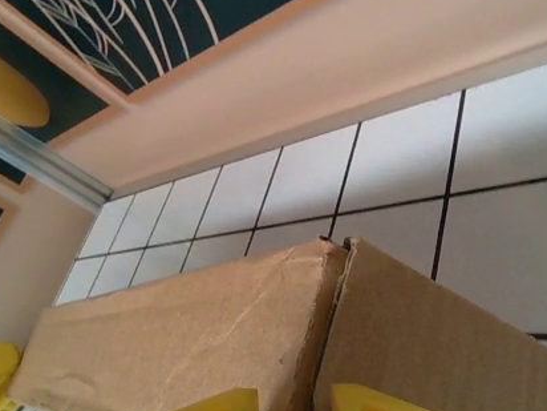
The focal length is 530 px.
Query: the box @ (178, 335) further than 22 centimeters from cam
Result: No.
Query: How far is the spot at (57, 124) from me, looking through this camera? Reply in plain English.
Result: The camera depth at the spot at (57, 124) is 74.3 centimeters.
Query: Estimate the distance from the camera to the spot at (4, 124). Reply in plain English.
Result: From the lens, the spot at (4, 124) is about 78.0 centimeters away.
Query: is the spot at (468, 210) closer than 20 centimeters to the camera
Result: No.
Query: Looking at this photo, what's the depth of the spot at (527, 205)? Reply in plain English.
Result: The spot at (527, 205) appears at a camera distance of 31.3 centimeters.
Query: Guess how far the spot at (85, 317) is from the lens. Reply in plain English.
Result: The camera is separated from the spot at (85, 317) by 23.2 centimeters.
